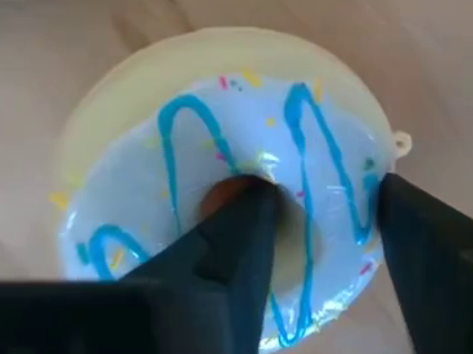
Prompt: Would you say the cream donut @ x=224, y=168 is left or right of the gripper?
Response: left

